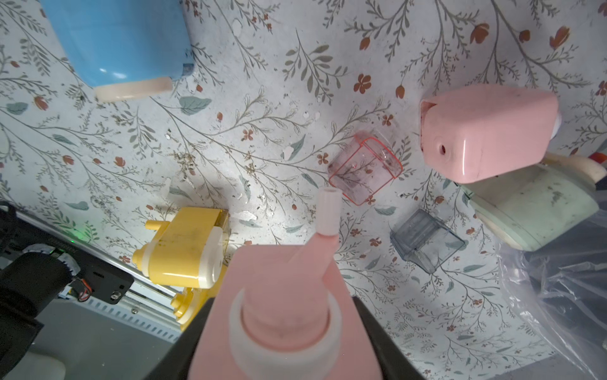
For the spot at (288, 22) and the spot at (409, 238), whose distance to the camera is larger? Reply in plain English. -> The spot at (409, 238) is further away.
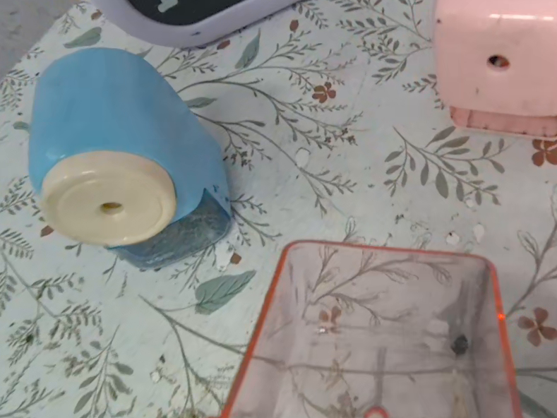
For the spot at (158, 171) and the spot at (250, 80), whose distance to the camera is larger? Reply in plain English. -> The spot at (250, 80) is further away.
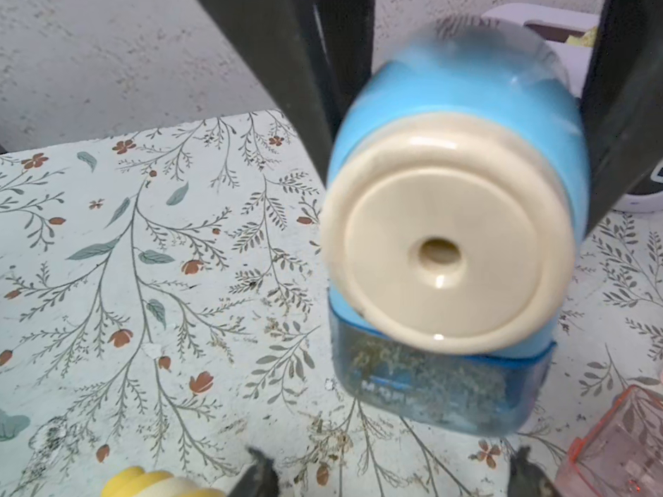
For the spot at (350, 307) and the spot at (192, 396), whose distance to the camera is larger? Reply in plain English. -> The spot at (192, 396) is further away.
